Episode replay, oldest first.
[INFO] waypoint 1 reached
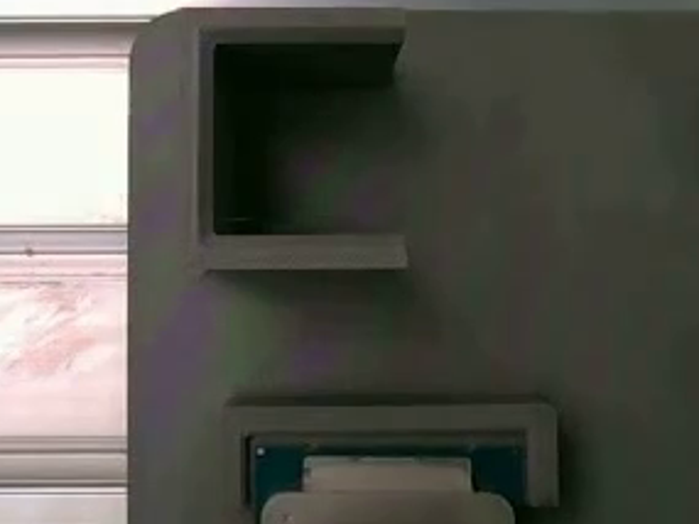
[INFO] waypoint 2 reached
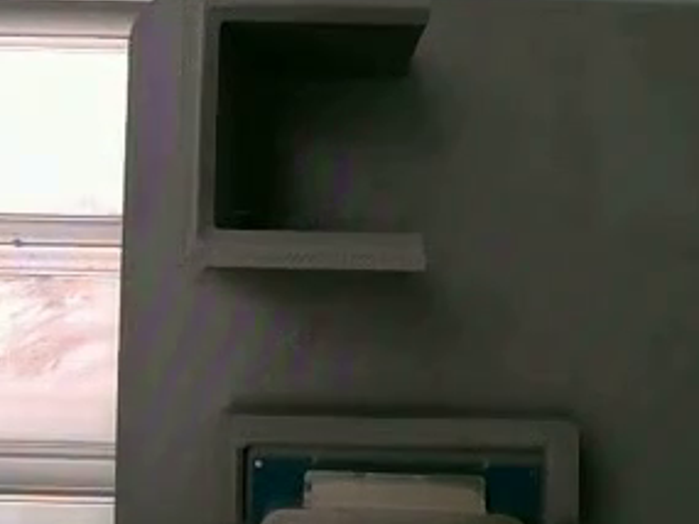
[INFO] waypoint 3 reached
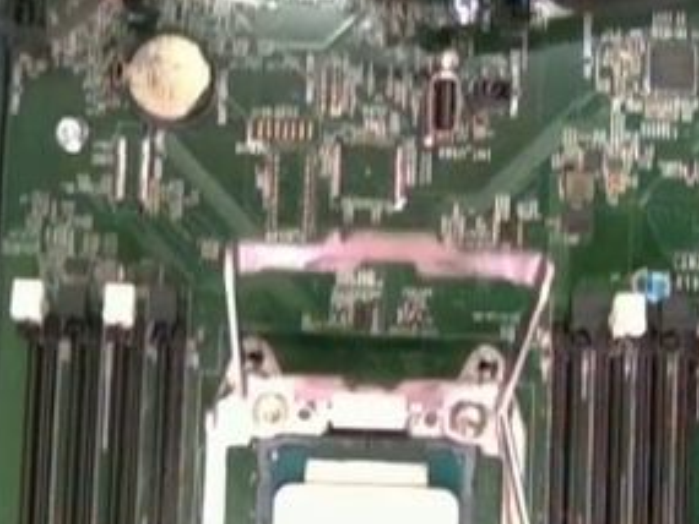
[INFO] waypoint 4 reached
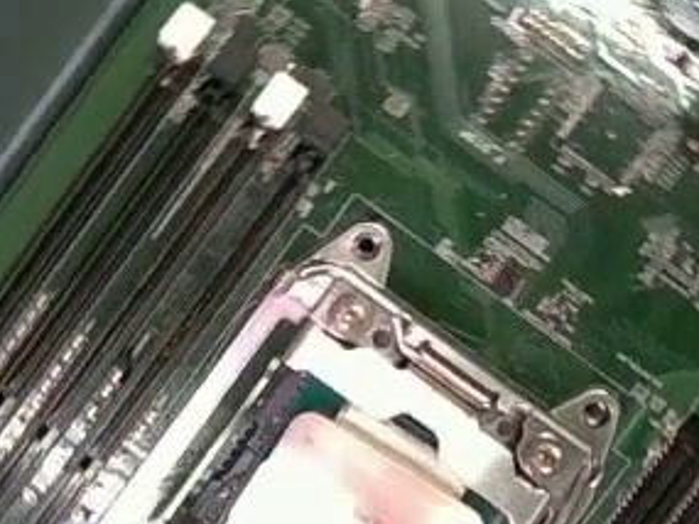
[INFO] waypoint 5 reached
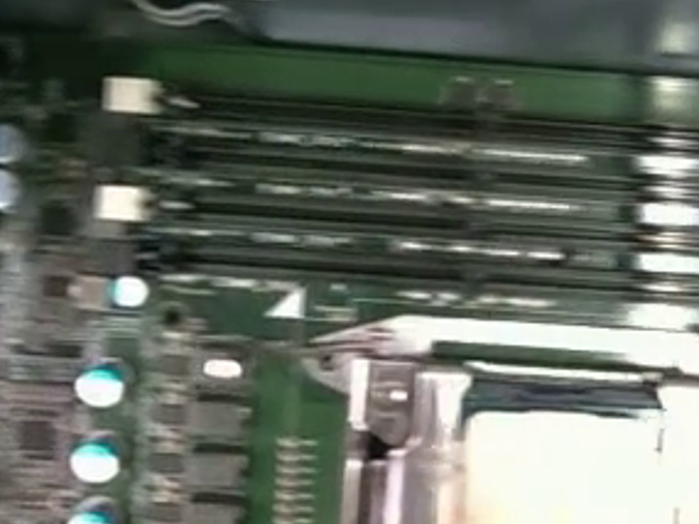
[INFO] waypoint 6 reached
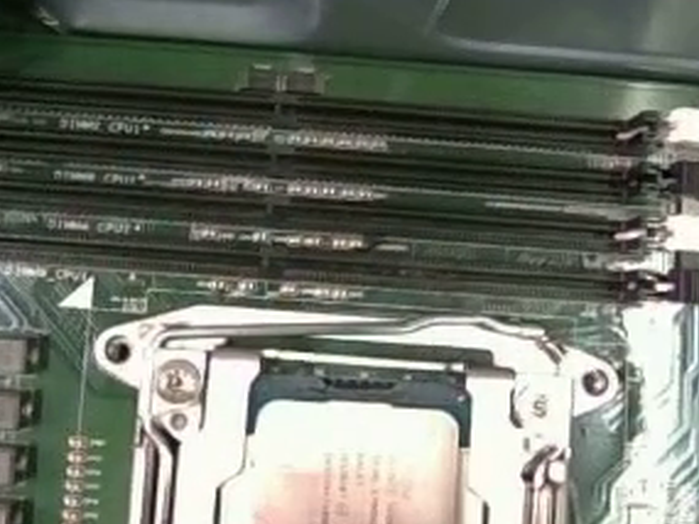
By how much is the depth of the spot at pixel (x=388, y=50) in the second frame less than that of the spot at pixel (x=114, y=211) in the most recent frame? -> 1.8 inches
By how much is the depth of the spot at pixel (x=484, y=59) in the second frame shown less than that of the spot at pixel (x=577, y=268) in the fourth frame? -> 1.0 inches
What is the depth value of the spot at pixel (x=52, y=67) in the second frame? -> 6.7 inches
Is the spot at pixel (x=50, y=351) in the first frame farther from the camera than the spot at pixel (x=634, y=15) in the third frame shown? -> no
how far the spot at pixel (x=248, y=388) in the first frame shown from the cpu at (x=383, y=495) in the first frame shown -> 1.3 inches
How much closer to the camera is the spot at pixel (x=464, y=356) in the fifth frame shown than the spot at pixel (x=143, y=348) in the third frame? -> 1.2 inches
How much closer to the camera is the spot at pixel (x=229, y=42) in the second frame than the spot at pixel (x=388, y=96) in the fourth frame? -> 2.2 inches
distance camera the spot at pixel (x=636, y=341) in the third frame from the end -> 7.7 inches
